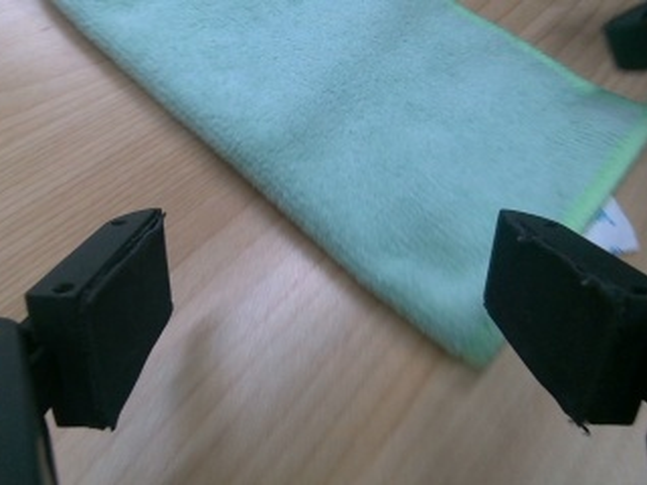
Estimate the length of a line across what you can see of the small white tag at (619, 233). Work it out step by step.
Real span: about 1.6 cm
Opposite edges: (596, 216), (638, 247)
Span in the image = sqrt((638 - 596)^2 + (247 - 216)^2) = 52 px
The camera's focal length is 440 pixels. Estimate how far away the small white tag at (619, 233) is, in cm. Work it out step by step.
Distance = focal length * real span / span in the image = 440 * 1.6 / 52 = 13.5 cm
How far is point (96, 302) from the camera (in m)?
0.07
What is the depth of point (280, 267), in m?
0.13
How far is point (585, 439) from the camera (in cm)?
11.5
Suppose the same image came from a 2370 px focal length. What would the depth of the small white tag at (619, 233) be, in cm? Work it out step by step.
Distance = focal length * real span / span in the image = 2370 * 1.6 / 52 = 72.9 cm
